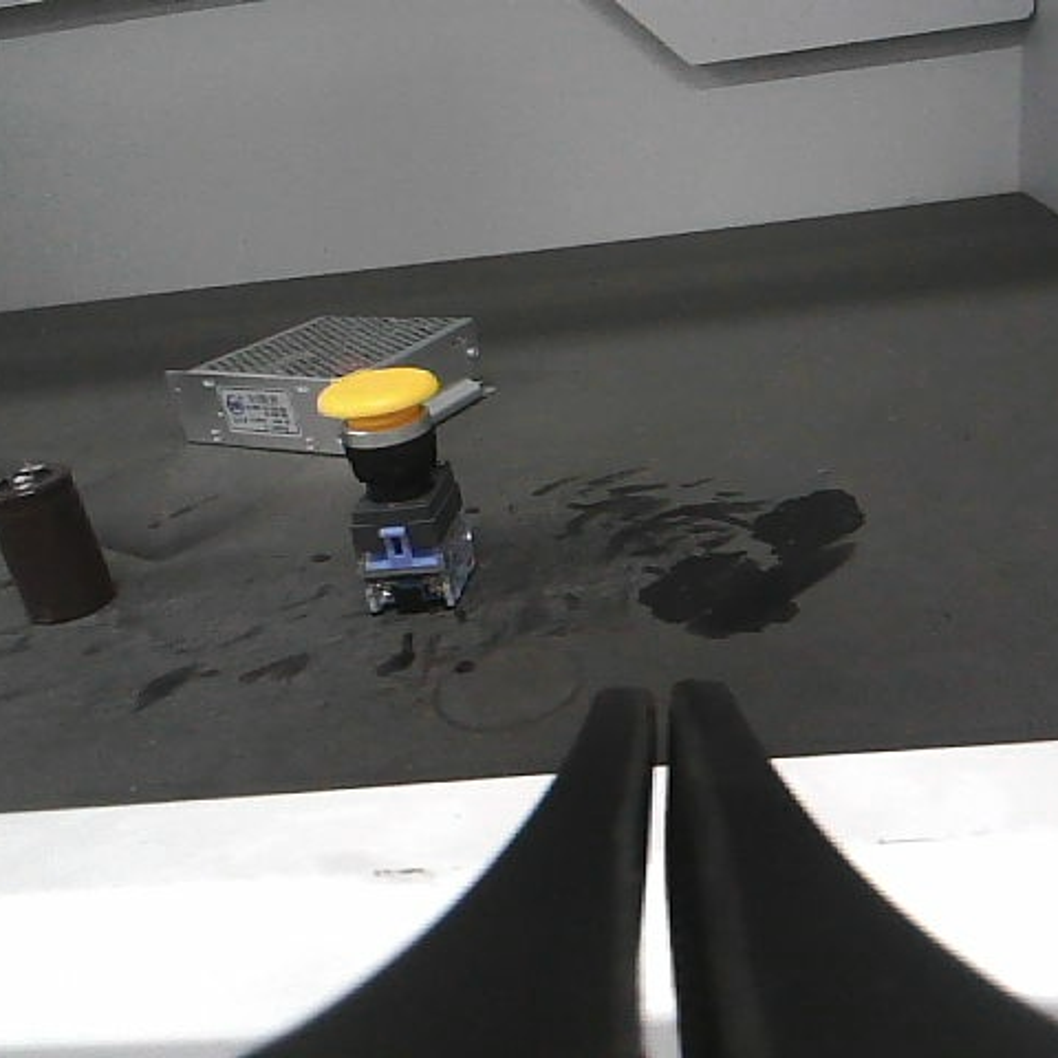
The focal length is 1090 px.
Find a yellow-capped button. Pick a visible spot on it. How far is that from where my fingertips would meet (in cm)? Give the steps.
Where the fingertips would meet: pixel (657, 767), depth ≈ 12.0 cm
Yellow-capped button: pixel (382, 397), depth ≈ 34.1 cm
Forward = object depth − fingertip depth = 34.1 − 12.0 = 22.1 cm
Right of the fingertips ≈ -8.5 cm
Down from the fingertips ≈ -6.0 cm
Straight-line distance = √(forward² + right² + down²) = √(22.1² + (-8.5)² + (-6.0)²) = 24.4 cm
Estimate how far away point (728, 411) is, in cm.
51.0
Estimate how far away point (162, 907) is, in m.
0.22
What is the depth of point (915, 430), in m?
0.46
